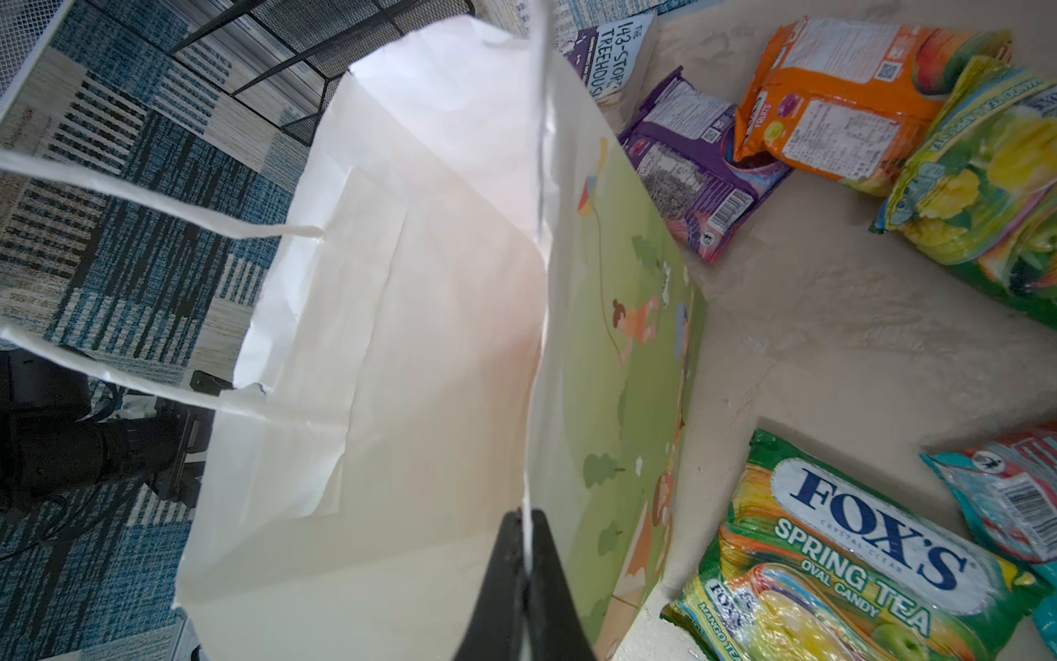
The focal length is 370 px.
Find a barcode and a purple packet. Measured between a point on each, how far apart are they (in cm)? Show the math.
Barcode: pixel (739, 200), depth ≈ 30.6 cm
Purple packet: pixel (706, 191), depth ≈ 31.5 cm
Offset in the image plane ≈ 2.5 cm
Depth offset = 31.5 - 30.6 = 0.9 cm
Distance = sqrt(offset in the image plane^2 + depth offset^2) = sqrt(2.5^2 + 0.9^2) = 2.7 cm
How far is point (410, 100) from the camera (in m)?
0.14
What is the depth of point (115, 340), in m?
0.51
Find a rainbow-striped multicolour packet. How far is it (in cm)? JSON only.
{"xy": [827, 576], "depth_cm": 21.5}
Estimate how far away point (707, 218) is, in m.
0.31
